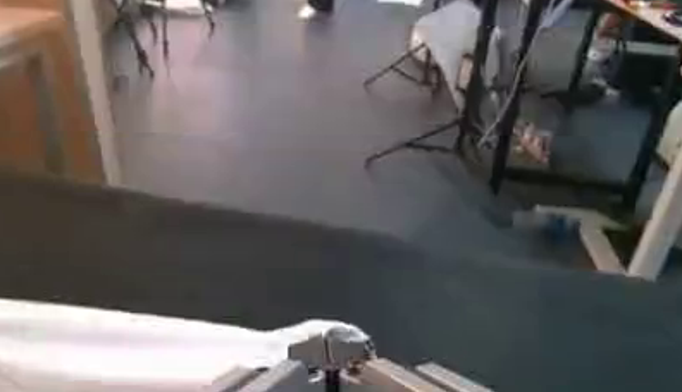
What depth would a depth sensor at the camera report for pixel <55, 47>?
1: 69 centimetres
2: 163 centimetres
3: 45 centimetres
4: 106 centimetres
4: 106 centimetres
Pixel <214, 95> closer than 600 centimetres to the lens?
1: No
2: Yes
2: Yes
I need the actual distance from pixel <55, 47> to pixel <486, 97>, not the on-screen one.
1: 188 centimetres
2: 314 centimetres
1: 188 centimetres
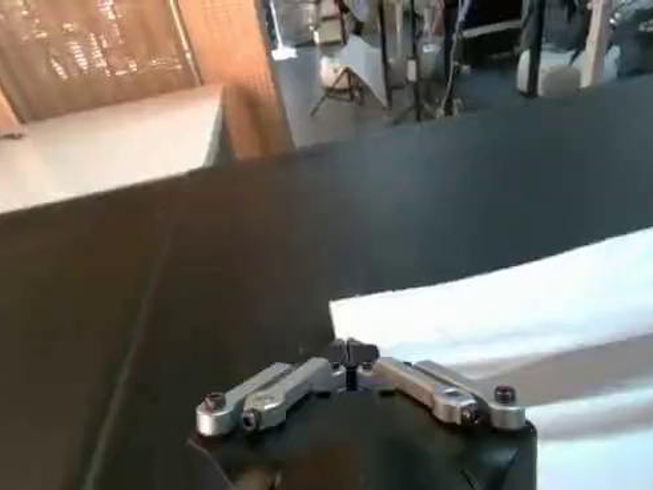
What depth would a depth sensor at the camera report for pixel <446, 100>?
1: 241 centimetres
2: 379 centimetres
1: 241 centimetres
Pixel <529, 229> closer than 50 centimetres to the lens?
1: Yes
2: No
1: Yes
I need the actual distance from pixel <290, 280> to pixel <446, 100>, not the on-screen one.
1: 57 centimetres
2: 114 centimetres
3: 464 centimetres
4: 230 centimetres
4: 230 centimetres
